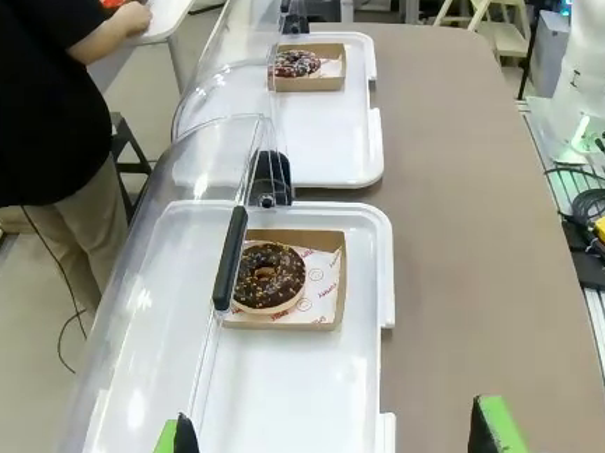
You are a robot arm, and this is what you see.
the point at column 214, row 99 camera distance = 60.7 centimetres.
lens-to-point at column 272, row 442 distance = 45.4 centimetres.
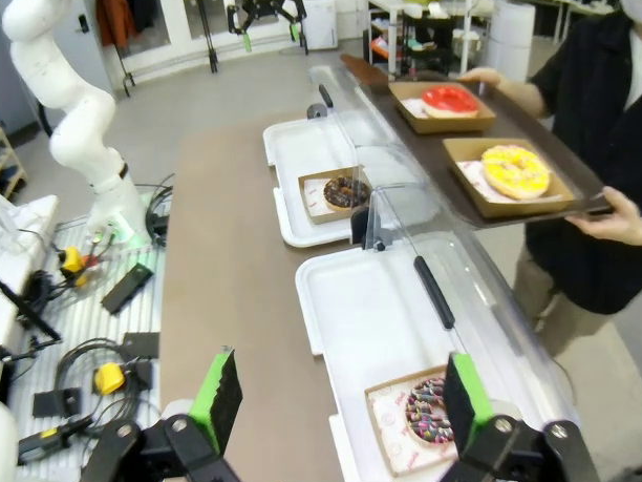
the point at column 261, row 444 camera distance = 47.1 centimetres.
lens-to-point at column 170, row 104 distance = 329.2 centimetres.
